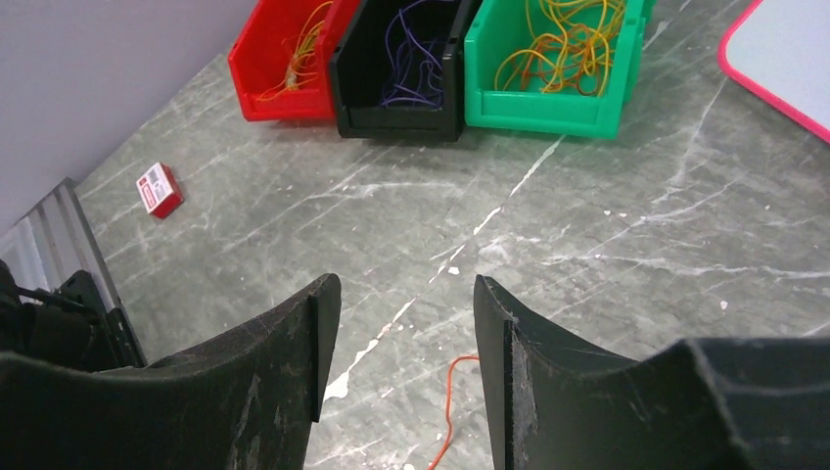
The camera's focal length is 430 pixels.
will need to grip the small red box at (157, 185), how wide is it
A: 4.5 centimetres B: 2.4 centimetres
A
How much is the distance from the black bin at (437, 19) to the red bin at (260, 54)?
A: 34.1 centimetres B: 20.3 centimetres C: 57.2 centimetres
B
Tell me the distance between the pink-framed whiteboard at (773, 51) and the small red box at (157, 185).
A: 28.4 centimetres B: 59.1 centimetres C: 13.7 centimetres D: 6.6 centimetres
B
